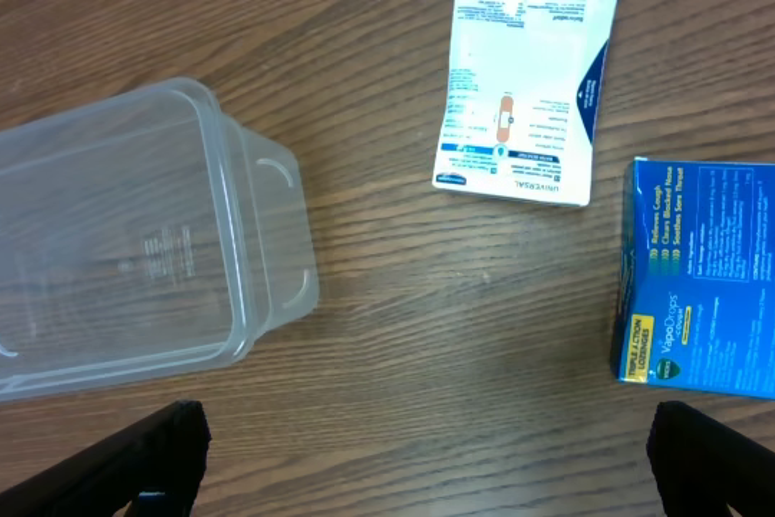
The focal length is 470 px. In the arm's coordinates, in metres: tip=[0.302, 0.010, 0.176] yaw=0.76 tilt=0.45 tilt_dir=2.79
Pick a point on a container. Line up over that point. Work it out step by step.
Container: pixel (141, 250)
Spot straight below the gripper: (489, 306)
Error right in the picture ≈ -0.251 m
Error up in the picture ≈ 0.033 m
Picture right, in the arm's axes = (cos(yaw), sin(yaw)) = (cos(0.76), sin(0.76)) = (0.725, 0.689)
Picture up, in the arm's axes = (-sin(yaw), cos(yaw)) = (-0.689, 0.725)
Move = error right * picture right + error up * picture up = -0.251 * (0.725, 0.689) + 0.033 * (-0.689, 0.725) = (-0.205, -0.149) m
New position = tip + move = (0.302, 0.010) + (-0.205, -0.149) = (0.097, -0.139) m
Length of the move = sqrt((-0.205)^2 + (-0.149)^2) = 0.253 m
Lined up already (within 0.02 m)? 0.253 >= 0.02, so no
